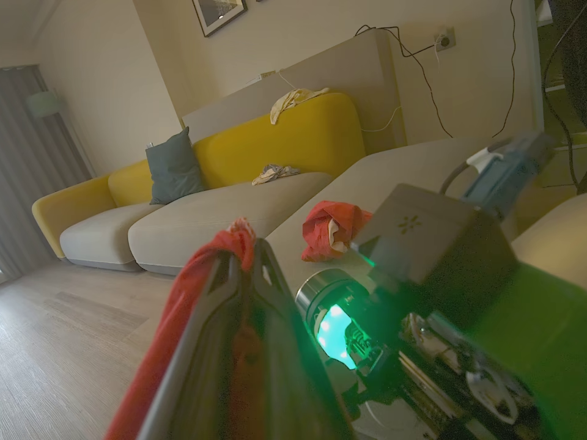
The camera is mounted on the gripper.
The distance between the lens and the surface at (461,61) is 1.48 m.
The surface at (120,215) sits 1.92 m from the camera.
The surface at (80,68) lies at roughly 2.55 m from the camera.
As for the surface at (110,117) and the surface at (177,27), the farther away is the surface at (110,117).
distance from the surface at (461,61) to the surface at (80,68) is roughly 3.08 m
Along the camera's viewing axis, the surface at (153,25) is 2.07 m out.
The camera is separated from the surface at (166,21) by 2.16 m.
